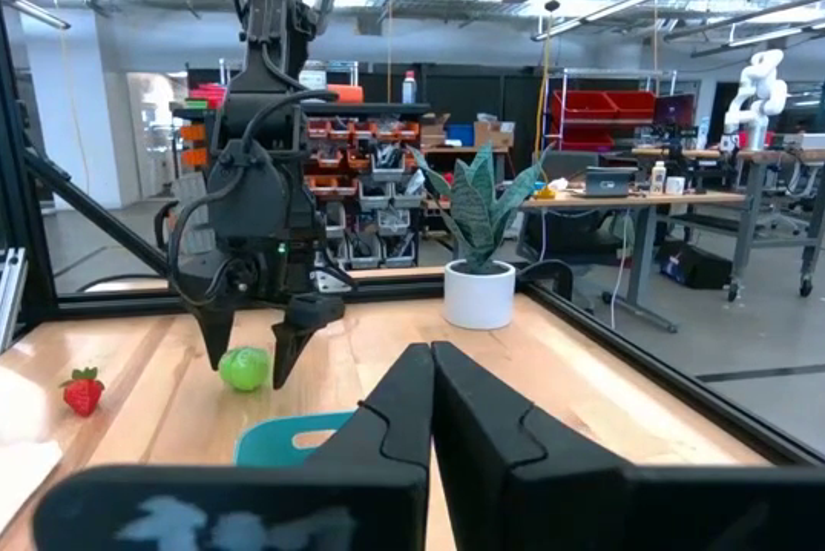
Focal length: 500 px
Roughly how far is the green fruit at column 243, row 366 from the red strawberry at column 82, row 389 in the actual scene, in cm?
about 15.0cm
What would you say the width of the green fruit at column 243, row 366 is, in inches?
about 1.9in
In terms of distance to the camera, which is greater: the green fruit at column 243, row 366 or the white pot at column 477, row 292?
the white pot
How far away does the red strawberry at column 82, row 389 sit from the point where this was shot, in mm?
about 466mm
